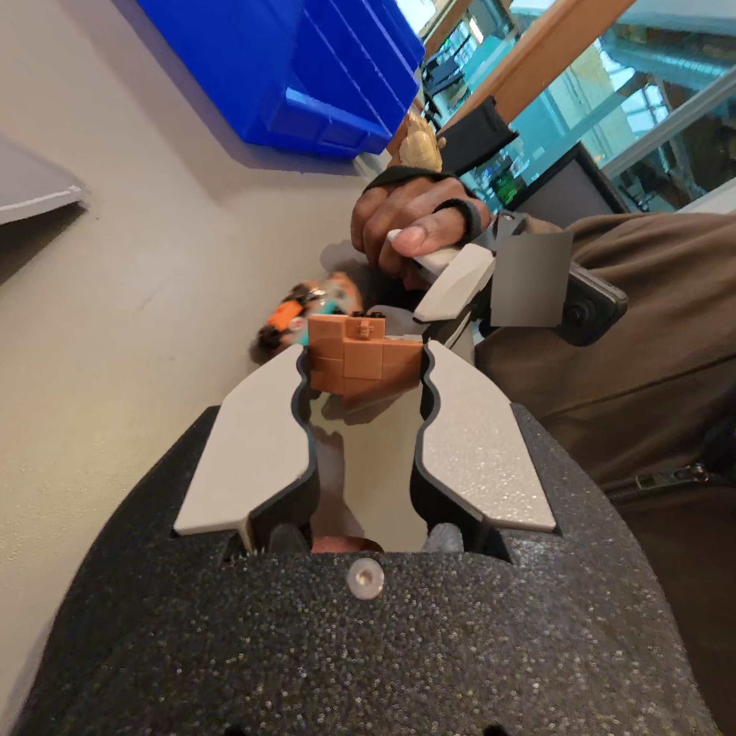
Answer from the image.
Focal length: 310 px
Work out whether pixel (277, 124) or the brown lego block at (364, 364) is the more distant one. That would be pixel (277, 124).
depth of the glossy blue plastic bin at (286, 76) The camera is 20.1 cm from the glossy blue plastic bin at (286, 76).
Of the two, pixel (426, 78) and pixel (308, 196), which is closest to the camera? Pixel (308, 196), by the look of it.
